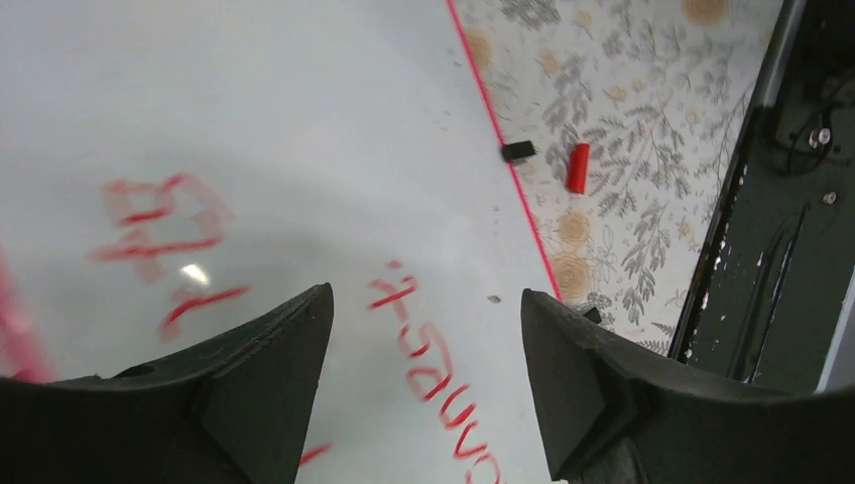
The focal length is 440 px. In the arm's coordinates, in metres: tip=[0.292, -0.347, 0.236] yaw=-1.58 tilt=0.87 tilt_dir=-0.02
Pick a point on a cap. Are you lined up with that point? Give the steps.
Cap: pixel (577, 167)
Where the gripper would land if lowered vertically: (422, 277)
Offset right in the picture ≈ 0.130 m
Offset up in the picture ≈ 0.084 m
Picture right, in the arm's axes = (cos(yaw), sin(yaw)) = (cos(-1.58), sin(-1.58)) = (-0.009, -1.000)
Picture up, in the arm's axes = (-sin(yaw), cos(yaw)) = (1.000, -0.009)
Move = offset right × picture right + offset up × picture up = 0.130 × (-0.009, -1.000) + 0.084 × (1.000, -0.009) = (0.083, -0.131) m
Goal = tip + move = (0.292, -0.347) + (0.083, -0.131) = (0.375, -0.478) m
Length of the move = √(0.083² + (-0.131)²) = 0.155 m
Lined up (within 0.02 m)? 0.155 ≥ 0.02, so no
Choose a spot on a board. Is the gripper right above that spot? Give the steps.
Board: pixel (303, 121)
Where the gripper would land if lowered vertically: (422, 277)
Offset right in the picture ≈ -0.062 m
Offset up in the picture ≈ 0.082 m
Picture right, in the arm's axes = (cos(yaw), sin(yaw)) = (cos(-1.58), sin(-1.58)) = (-0.009, -1.000)
Picture up, in the arm's axes = (-sin(yaw), cos(yaw)) = (1.000, -0.009)
Move = offset right × picture right + offset up × picture up = -0.062 × (-0.009, -1.000) + 0.082 × (1.000, -0.009) = (0.083, 0.061) m
Goal = tip + move = (0.292, -0.347) + (0.083, 0.061) = (0.375, -0.286) m
Length of the move = √(0.083² + 0.061²) = 0.103 m
Lined up (within 0.02 m)? 0.103 ≥ 0.02, so no
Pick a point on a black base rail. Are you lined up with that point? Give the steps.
Black base rail: pixel (776, 253)
Where the gripper would land if lowered vertically: (422, 277)
Offset right in the picture ≈ 0.313 m
Offset up in the picture ≈ 0.013 m
Picture right, in the arm's axes = (cos(yaw), sin(yaw)) = (cos(-1.58), sin(-1.58)) = (-0.009, -1.000)
Picture up, in the arm's axes = (-sin(yaw), cos(yaw)) = (1.000, -0.009)
Move = offset right × picture right + offset up × picture up = 0.313 × (-0.009, -1.000) + 0.013 × (1.000, -0.009) = (0.010, -0.313) m
Goal = tip + move = (0.292, -0.347) + (0.010, -0.313) = (0.302, -0.660) m
Length of the move = √(0.010² + (-0.313)²) = 0.313 m
Lined up (within 0.02 m)? 0.313 ≥ 0.02, so no
